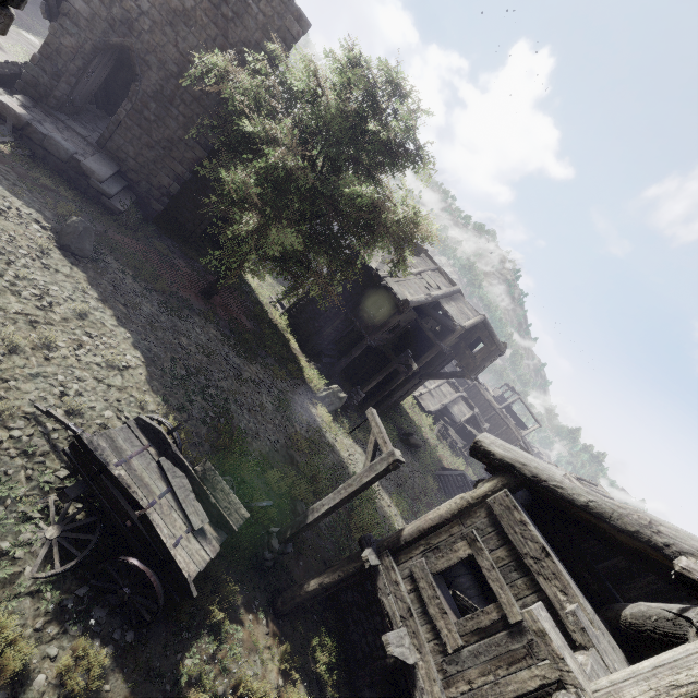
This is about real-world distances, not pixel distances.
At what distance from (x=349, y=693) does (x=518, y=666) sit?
5.01m

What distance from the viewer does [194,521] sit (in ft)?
21.5

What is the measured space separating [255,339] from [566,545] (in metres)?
14.2

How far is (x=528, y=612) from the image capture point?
3338 mm

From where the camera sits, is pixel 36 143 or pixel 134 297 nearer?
pixel 134 297

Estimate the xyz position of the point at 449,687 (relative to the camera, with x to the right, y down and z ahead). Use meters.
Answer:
(1.61, 5.39, 5.56)

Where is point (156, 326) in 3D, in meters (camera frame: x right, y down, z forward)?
(-6.14, -0.71, 11.14)

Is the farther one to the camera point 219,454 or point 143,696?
point 219,454

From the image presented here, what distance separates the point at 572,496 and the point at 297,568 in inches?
278

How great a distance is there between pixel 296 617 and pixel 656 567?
24.2ft

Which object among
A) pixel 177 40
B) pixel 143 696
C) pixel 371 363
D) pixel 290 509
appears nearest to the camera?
pixel 143 696

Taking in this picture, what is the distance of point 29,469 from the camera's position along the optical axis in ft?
18.7

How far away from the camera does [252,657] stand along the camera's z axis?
22.0 feet

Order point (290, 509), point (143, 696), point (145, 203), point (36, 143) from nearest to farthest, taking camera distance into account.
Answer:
point (143, 696), point (290, 509), point (36, 143), point (145, 203)

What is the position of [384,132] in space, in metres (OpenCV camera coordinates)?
(1.02, -6.22, 10.03)

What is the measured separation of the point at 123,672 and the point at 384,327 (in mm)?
17005

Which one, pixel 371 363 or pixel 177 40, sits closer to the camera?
pixel 177 40

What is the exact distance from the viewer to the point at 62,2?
12.3m

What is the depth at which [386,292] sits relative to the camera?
20.3 m

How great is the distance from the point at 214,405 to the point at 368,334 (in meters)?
11.2

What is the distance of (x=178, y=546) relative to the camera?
241 inches

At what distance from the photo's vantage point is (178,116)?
48.6 feet

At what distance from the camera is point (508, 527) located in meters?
5.88
